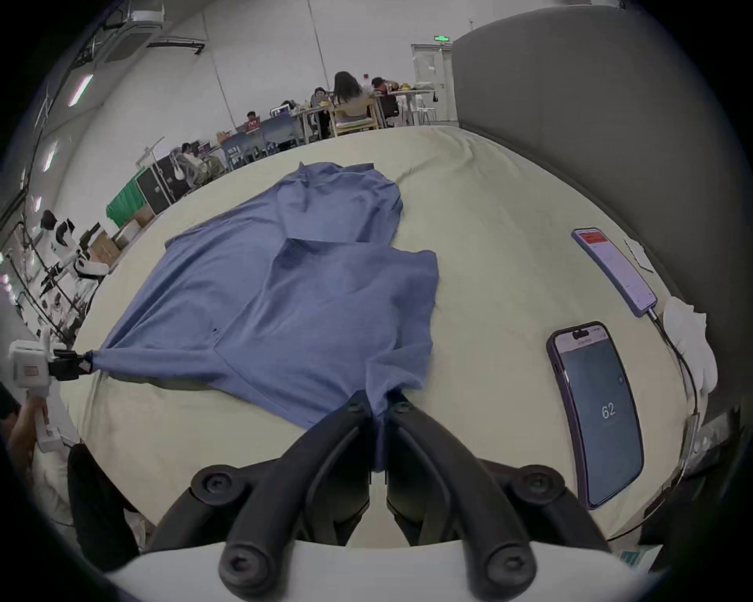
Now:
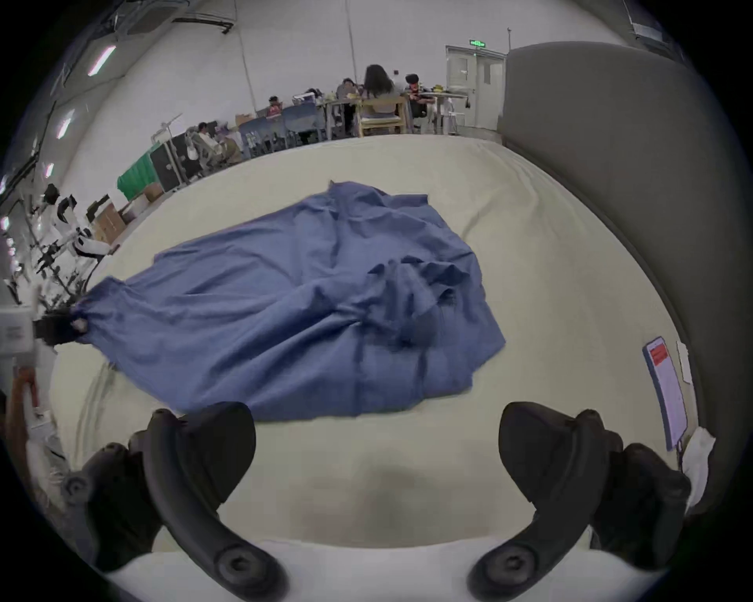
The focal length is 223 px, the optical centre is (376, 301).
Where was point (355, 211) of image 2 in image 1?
[319, 179]
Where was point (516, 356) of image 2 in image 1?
[428, 233]
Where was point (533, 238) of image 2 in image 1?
[458, 177]
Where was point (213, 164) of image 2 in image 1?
[200, 182]
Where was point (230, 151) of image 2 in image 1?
[214, 169]
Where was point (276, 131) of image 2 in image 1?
[257, 144]
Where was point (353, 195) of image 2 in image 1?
[317, 170]
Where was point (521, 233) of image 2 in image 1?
[447, 175]
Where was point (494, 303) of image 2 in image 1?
[414, 211]
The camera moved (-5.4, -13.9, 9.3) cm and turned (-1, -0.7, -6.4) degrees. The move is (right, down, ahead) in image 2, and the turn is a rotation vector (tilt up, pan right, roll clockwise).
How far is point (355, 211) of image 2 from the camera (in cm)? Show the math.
Same point in image 1: (319, 179)
Lens distortion: too large to triangulate
Depth ≈ 32.2 cm
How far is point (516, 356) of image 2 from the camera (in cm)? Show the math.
Same point in image 1: (428, 233)
Lens distortion: too large to triangulate
Depth ≈ 18.6 cm
